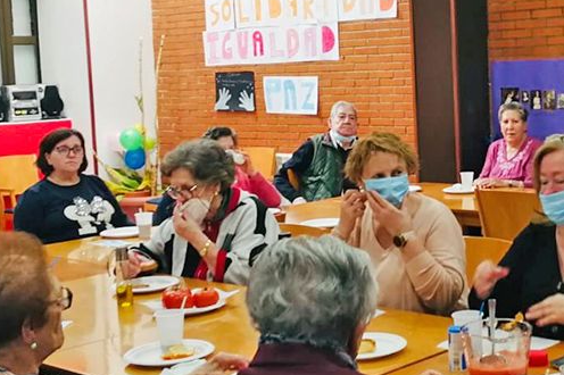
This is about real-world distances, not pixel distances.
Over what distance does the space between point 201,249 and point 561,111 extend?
4.37 metres

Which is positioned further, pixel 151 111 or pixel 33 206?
pixel 151 111

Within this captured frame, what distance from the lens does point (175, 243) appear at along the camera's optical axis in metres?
4.22

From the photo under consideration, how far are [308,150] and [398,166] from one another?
3.68 m

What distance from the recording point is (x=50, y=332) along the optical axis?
2197mm

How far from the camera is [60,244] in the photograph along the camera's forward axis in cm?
517

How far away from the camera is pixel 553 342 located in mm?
2767

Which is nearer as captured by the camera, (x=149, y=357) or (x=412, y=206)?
(x=149, y=357)

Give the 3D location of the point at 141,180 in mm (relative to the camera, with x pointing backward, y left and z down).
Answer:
(-9868, 1306, -65)

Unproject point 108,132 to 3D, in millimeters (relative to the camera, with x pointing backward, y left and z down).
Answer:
(-10057, 1635, -518)

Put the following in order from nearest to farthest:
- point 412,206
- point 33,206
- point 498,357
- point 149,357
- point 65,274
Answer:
1. point 498,357
2. point 149,357
3. point 412,206
4. point 65,274
5. point 33,206

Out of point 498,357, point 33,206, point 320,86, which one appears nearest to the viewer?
point 498,357

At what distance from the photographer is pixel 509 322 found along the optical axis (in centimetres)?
262

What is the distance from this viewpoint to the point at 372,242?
3642 mm

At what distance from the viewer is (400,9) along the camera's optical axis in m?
8.24

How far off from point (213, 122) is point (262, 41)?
1.02 meters

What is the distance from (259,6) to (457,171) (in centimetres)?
271

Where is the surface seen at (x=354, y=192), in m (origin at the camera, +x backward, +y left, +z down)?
(-3.57, -0.25, 0.02)

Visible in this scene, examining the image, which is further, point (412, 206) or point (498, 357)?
point (412, 206)

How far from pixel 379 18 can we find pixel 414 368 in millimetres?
6085

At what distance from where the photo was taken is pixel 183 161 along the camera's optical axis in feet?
13.1

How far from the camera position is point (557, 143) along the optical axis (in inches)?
121

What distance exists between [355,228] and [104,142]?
670 centimetres
